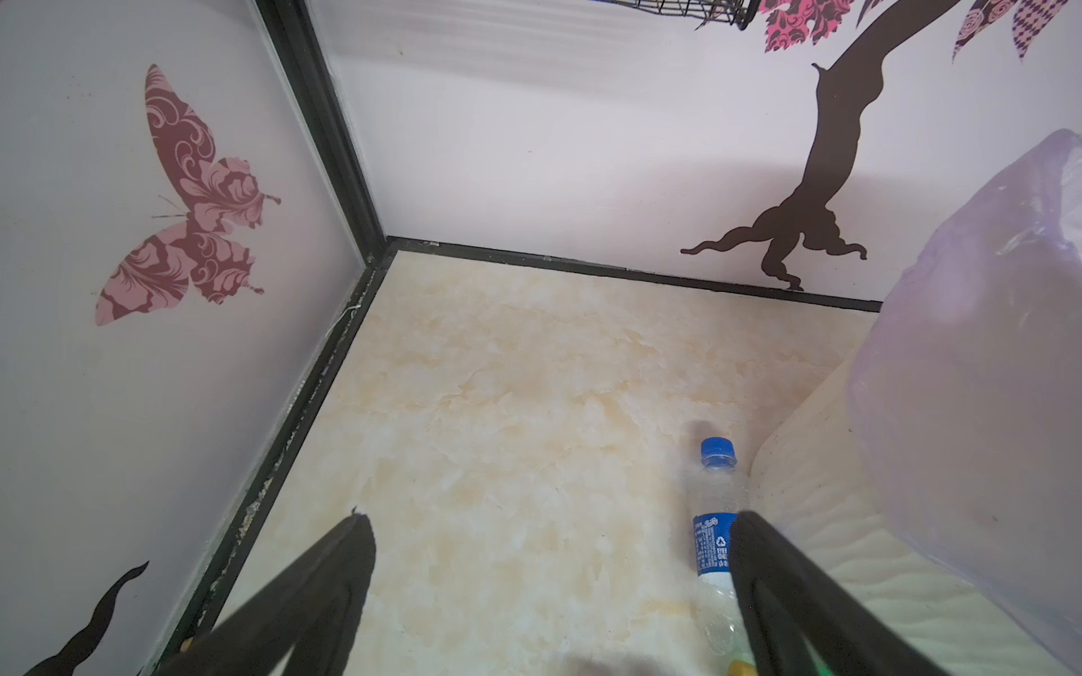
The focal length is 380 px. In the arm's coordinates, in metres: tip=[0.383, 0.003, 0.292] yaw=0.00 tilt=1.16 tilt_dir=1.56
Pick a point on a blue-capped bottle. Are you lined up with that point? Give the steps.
Blue-capped bottle: pixel (716, 527)
Where the gripper would land if it went straight down: (530, 622)
Error right in the picture ≈ 0.152 m
Error up in the picture ≈ 0.056 m
Picture right, in the arm's axes = (cos(yaw), sin(yaw)) = (cos(0.00), sin(0.00)) = (1.000, 0.000)
Picture up, in the arm's axes = (-sin(yaw), cos(yaw)) = (0.000, 1.000)
Move = error right * picture right + error up * picture up = 0.152 * (1.000, 0.000) + 0.056 * (0.000, 1.000) = (0.152, 0.056) m
Goal = tip + move = (0.383, 0.003) + (0.152, 0.056) = (0.535, 0.059) m
Distance to move = sqrt(0.152^2 + 0.056^2) = 0.162 m
Lined up (within 0.02 m)? 0.162 >= 0.02, so no
